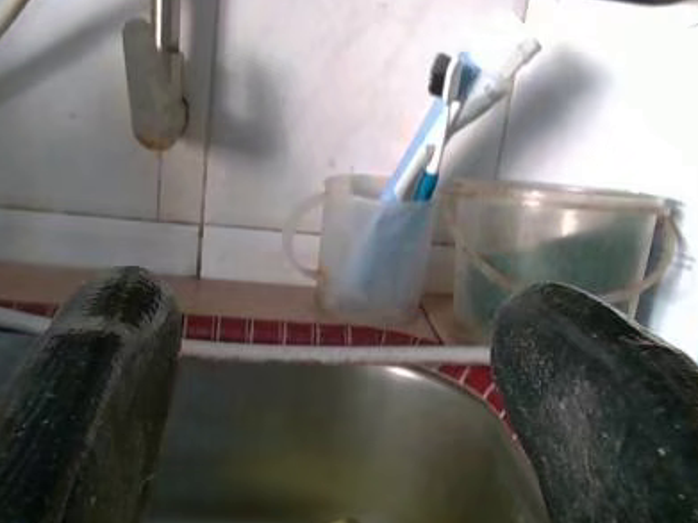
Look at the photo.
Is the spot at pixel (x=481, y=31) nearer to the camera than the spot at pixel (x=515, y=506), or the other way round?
The spot at pixel (x=515, y=506)
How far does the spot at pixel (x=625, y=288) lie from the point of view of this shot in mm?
399 millimeters
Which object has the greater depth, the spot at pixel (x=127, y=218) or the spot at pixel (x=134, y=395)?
The spot at pixel (x=127, y=218)
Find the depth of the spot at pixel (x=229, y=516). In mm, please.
439 millimeters
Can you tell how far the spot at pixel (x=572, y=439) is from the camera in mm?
84 millimeters
